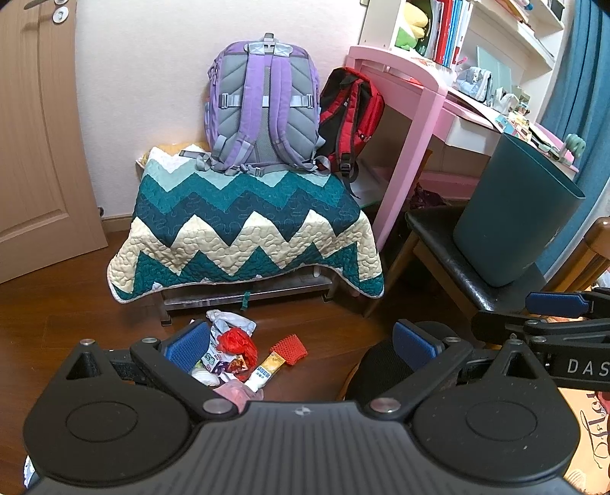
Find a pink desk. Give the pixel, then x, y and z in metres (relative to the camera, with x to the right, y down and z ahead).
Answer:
(421, 130), at (0.280, -0.286, 0.589)

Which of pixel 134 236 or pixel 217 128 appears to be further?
pixel 217 128

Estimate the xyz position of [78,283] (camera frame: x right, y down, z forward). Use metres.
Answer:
(-0.823, 0.116, 0.813)

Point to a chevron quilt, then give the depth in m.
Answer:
[244,224], 0.627 m

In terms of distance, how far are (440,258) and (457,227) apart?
89 millimetres

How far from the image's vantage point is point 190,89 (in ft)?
2.496

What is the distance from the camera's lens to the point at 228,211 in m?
0.652

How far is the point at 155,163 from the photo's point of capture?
755mm

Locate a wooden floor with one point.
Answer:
(56, 304)

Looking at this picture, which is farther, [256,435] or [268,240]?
[268,240]

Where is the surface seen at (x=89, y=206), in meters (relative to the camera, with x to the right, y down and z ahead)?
(-0.766, -0.161, 0.811)

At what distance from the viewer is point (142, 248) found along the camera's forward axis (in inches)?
21.95

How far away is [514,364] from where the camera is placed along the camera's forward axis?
7.4cm

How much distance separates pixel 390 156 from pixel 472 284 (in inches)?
31.19

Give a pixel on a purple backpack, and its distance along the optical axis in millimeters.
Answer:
[263,107], 732 millimeters

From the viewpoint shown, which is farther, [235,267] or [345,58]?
[345,58]

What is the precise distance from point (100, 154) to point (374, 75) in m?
0.954

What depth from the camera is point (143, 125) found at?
0.784m

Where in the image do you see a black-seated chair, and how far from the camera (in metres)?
(437, 243), 0.604 metres

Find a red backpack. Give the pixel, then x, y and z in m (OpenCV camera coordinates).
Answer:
(352, 115), at (0.149, -0.404, 0.769)

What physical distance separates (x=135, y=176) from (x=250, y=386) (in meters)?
0.819

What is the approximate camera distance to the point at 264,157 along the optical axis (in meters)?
0.801

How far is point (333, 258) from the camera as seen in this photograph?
32.29 inches
